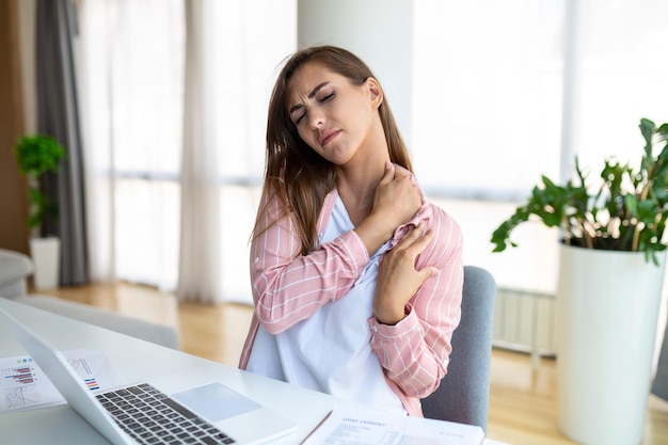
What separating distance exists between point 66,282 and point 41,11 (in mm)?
2170

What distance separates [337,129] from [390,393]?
0.50 meters

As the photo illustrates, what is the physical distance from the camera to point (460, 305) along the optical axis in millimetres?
1240

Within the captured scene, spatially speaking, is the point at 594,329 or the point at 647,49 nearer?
the point at 594,329

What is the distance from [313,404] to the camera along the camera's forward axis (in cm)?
95

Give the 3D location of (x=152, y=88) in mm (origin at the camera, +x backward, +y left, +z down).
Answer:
(-4680, 1350, -998)

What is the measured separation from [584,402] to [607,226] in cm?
64

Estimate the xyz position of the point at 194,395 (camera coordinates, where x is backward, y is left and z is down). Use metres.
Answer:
(-0.97, 0.21, 0.27)

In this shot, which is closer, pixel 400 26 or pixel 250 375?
pixel 250 375

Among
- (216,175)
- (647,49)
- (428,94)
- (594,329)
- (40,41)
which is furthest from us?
(40,41)

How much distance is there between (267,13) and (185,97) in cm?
83

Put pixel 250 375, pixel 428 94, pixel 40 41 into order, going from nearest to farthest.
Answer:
pixel 250 375 < pixel 428 94 < pixel 40 41

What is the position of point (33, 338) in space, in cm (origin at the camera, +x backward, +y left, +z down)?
(-79, 38, 15)

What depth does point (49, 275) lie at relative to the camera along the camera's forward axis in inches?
192

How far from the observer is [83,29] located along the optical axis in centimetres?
499

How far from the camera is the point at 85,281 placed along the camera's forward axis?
202 inches

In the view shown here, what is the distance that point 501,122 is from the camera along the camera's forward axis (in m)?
3.13

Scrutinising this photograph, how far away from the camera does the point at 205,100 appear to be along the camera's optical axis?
13.8ft

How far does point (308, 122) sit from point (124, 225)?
13.9 feet

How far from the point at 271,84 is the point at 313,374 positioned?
288cm

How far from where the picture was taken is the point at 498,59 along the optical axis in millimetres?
3100

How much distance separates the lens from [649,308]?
2205mm
